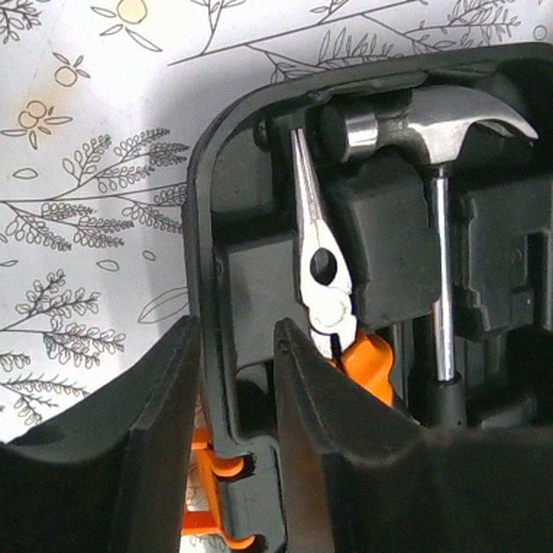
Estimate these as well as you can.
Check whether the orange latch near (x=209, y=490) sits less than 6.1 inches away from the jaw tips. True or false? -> true
